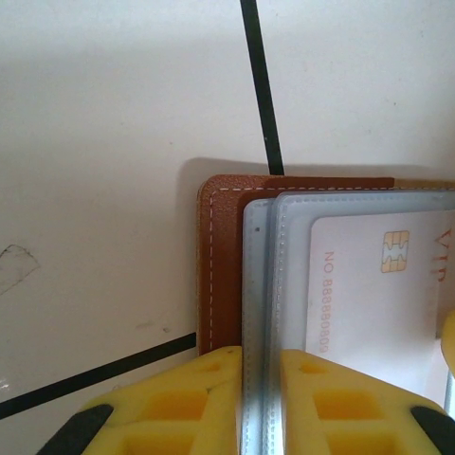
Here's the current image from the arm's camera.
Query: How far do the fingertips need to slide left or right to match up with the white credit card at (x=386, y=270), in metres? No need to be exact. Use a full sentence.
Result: For the fingers to line up with the white credit card at (x=386, y=270), the hand should shift 0.03 m to the right.
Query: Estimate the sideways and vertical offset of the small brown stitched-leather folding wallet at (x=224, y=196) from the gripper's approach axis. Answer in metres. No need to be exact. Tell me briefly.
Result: Shift 0.01 m to the left and 0.04 m up.
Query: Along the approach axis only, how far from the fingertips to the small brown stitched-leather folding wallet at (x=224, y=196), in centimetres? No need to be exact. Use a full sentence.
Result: The along-axis distance from the fingertips to the small brown stitched-leather folding wallet at (x=224, y=196) works out to 1 cm.
